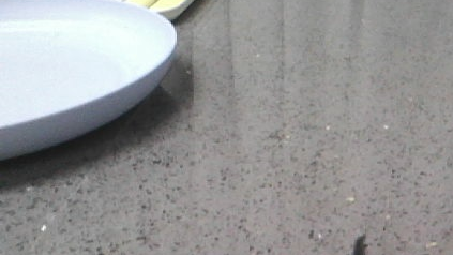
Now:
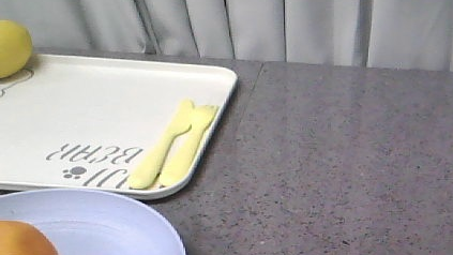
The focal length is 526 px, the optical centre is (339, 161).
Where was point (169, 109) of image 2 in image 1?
out of view
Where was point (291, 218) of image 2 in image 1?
[287, 43]
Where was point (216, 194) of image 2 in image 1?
[208, 27]
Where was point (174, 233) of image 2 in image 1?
[161, 19]
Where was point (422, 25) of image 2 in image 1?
out of view
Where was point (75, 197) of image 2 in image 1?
[57, 2]
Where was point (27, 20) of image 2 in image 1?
out of view
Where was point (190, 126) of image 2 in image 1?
out of view
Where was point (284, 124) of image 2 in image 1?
out of view
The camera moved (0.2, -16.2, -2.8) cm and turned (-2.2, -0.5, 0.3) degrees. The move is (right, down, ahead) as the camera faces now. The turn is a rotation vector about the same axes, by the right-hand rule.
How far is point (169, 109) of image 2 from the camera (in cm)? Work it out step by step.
Same point in image 1: out of view, so can't triangulate
Estimated depth ≈ 59.4 cm
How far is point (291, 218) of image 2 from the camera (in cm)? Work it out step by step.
Same point in image 1: (287, 43)
Lens distortion: small
Corrected for the turn = (287, 43) rotated by (2.2, 0.5, -0.3) degrees = (290, 22)
Parallax in y = 22 - 218 = -196 px
Pixels from centre = 22 - 161 = -139 px
Depth = (focal length * move down - pixels from centre * move ahead) / parallax = (526 * (-16.2) - (-139) * (-2.8)) / (-196) = (-8521.2 - 389.2) / (-196) = -8910.4 / (-196) = 45.5 cm
